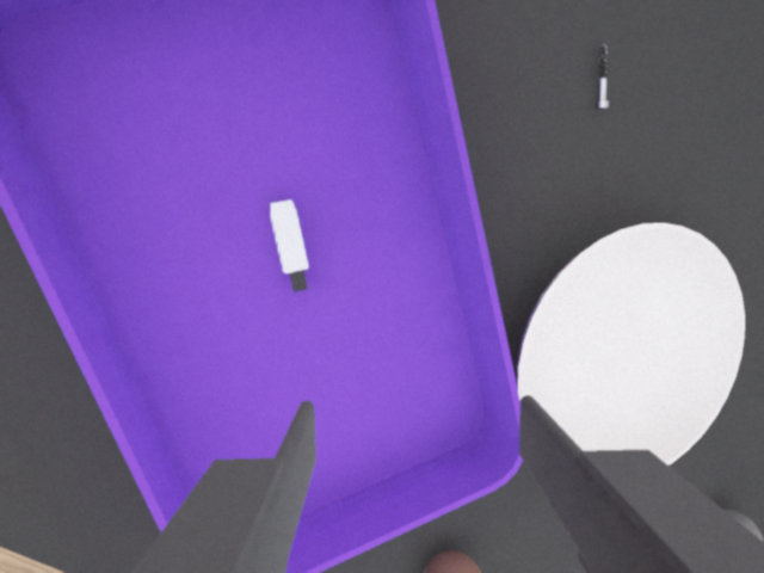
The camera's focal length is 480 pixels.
**Question:** How far should you strafe to line up with the plug at (x=289, y=242) (millimeters)?
**Answer:** 62 mm left.

**Question:** How far should you strafe to line up with point (x=718, y=358) (millimeters)?
**Answer:** 235 mm right.

**Question:** How far should you strafe to line up with the tray at (x=198, y=279) (millimeters)?
**Answer:** 112 mm left.

**Question:** How far should you strafe to line up with the bolt at (x=602, y=79) (millimeters)?
**Answer:** 131 mm right.

